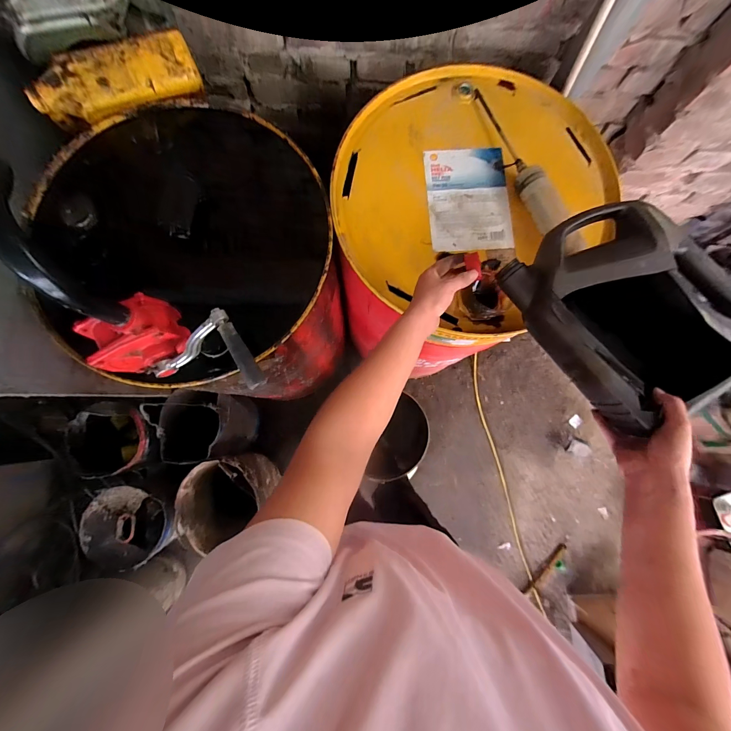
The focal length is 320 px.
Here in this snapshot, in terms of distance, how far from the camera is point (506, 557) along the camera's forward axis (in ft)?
4.49

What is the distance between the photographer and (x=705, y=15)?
60.5 cm

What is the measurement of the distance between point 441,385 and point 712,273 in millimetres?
1018

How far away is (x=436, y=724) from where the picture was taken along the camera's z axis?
0.472 ft

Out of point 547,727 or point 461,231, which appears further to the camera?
point 461,231

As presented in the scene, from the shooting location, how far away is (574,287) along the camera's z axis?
16.93 inches

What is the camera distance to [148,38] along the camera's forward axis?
0.57m

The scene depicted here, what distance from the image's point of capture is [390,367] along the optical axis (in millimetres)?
403

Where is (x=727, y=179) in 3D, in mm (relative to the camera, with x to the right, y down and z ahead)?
(929, -476, 827)

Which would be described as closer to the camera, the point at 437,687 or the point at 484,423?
the point at 437,687

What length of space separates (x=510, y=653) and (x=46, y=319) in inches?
31.60

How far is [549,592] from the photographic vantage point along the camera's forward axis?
1322mm

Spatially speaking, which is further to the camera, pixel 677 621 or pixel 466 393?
pixel 466 393

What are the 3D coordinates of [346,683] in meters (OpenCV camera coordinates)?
(-0.009, 0.155, 0.157)

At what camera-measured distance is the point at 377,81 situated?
762 millimetres

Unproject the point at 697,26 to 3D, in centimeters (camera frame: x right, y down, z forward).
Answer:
(64.1, -65.5, 62.1)

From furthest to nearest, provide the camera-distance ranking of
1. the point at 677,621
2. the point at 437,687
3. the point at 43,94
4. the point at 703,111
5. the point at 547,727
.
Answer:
1. the point at 703,111
2. the point at 43,94
3. the point at 677,621
4. the point at 547,727
5. the point at 437,687

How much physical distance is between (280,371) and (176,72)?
1.960 ft

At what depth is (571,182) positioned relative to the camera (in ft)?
2.06

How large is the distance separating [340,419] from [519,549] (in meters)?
1.38

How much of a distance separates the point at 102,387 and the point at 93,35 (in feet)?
2.23

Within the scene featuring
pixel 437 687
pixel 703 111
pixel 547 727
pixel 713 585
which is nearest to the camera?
pixel 437 687

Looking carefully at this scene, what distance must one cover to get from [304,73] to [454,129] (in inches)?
15.54
